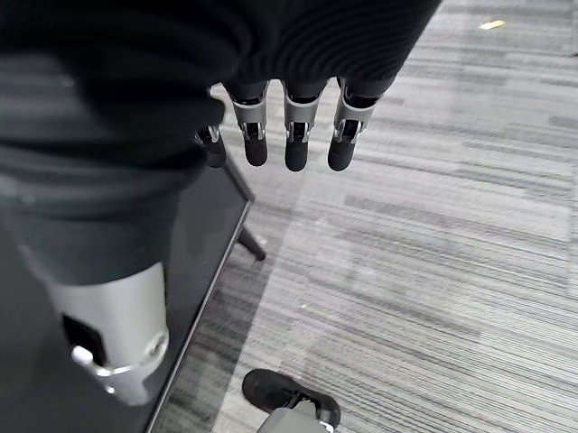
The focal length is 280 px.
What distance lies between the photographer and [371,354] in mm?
534

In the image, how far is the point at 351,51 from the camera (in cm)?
6.7

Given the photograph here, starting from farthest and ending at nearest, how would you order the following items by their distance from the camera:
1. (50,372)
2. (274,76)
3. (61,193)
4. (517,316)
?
(517,316) > (50,372) > (274,76) > (61,193)

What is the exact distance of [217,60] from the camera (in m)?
0.065

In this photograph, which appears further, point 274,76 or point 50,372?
point 50,372

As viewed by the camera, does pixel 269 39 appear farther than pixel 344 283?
No

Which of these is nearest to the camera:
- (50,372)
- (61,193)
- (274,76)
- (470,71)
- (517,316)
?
(61,193)

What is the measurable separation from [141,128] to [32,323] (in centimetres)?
22.3

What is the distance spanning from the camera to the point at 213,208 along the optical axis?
1.240ft

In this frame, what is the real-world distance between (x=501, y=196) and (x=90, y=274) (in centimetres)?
73.7

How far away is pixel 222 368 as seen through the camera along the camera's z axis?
592 mm

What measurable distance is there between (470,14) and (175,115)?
3.604ft

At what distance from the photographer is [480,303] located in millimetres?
526

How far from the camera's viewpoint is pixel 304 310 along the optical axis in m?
0.594

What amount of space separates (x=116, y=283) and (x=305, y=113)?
12.9 cm

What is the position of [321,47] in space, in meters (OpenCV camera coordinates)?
(0.010, -0.042, 0.065)

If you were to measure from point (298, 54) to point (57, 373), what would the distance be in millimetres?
292

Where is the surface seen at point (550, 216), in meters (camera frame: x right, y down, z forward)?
(0.538, -0.029, 0.556)

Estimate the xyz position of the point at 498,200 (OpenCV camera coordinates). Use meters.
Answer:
(0.459, -0.062, 0.591)

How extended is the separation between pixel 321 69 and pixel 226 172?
322 millimetres

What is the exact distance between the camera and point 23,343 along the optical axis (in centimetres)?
20.1

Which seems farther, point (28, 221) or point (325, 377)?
point (325, 377)

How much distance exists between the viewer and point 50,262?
0.209 ft
